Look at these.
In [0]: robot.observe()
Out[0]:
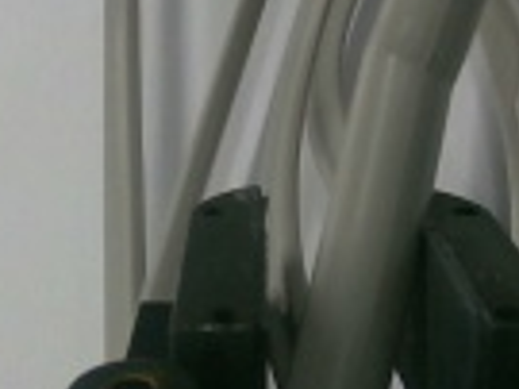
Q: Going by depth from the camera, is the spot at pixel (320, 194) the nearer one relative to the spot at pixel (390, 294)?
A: No
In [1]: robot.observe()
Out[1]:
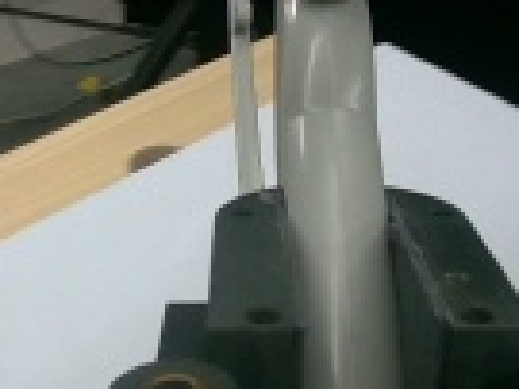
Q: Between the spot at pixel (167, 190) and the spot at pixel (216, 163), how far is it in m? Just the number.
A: 0.045
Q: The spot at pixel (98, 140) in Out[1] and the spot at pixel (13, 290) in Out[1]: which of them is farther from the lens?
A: spot at pixel (98, 140) in Out[1]
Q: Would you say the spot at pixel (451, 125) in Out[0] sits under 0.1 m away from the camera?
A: No
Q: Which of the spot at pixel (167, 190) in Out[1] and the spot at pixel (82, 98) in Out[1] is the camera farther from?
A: spot at pixel (82, 98) in Out[1]
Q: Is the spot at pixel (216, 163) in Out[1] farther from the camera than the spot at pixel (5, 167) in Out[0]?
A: Yes
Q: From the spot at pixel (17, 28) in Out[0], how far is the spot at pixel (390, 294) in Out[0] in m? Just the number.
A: 0.238
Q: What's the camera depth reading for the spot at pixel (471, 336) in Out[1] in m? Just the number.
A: 0.077
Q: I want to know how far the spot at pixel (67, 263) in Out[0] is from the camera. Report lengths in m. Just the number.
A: 0.225
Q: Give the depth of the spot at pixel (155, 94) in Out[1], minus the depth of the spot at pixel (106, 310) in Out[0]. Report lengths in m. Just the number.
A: 0.450
